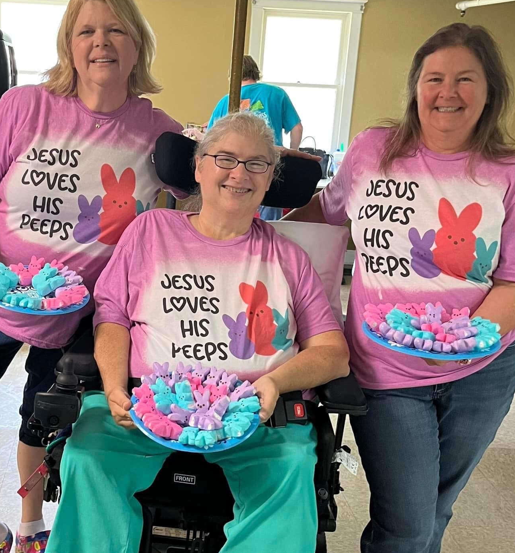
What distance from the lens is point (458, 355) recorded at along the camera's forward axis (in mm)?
1150

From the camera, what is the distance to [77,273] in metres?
1.48

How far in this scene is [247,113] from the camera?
5.04 ft

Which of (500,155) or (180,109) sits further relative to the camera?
(180,109)

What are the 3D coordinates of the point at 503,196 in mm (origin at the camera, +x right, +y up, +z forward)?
(541, 176, 1318)

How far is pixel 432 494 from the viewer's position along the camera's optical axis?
4.30 ft

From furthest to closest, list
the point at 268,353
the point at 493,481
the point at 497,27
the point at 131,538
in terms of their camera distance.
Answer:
the point at 497,27 > the point at 493,481 > the point at 268,353 > the point at 131,538

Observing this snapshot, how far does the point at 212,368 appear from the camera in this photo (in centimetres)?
126

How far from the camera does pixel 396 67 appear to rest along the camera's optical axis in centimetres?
599

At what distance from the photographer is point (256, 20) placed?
19.3 feet

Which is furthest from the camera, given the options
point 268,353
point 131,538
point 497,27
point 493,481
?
point 497,27

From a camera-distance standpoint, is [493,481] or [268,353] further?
[493,481]

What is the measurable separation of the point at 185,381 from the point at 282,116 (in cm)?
343

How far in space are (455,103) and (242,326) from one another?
0.69 meters

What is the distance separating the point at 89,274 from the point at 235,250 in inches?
14.8

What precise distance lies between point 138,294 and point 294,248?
41cm

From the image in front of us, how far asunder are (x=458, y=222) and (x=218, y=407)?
676mm

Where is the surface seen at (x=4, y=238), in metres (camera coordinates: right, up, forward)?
(-0.63, 0.09, 1.46)

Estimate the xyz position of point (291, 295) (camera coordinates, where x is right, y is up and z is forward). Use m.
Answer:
(0.08, -0.05, 1.48)

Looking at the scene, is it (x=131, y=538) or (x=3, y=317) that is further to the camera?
(x=3, y=317)

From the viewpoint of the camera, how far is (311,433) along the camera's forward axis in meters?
1.32

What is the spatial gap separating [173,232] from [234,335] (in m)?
0.31

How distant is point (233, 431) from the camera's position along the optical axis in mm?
1069
